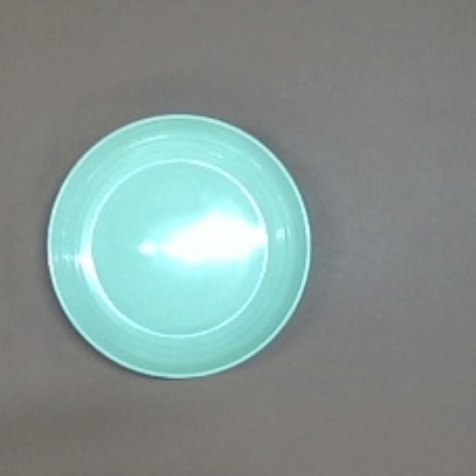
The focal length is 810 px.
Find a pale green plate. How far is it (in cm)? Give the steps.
Location: (179, 235)
Edge pixels: (178, 115), (178, 377)
Span in pixels = 377 − 115 = 262 px
Actual span ≈ 19.8 cm
Distance from the camera = focal length × actual span ÷ span in pixels = 810 × 19.8 ÷ 262 = 61.2 cm
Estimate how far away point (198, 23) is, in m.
0.623
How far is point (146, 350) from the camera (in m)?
0.616
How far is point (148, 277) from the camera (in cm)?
62.2
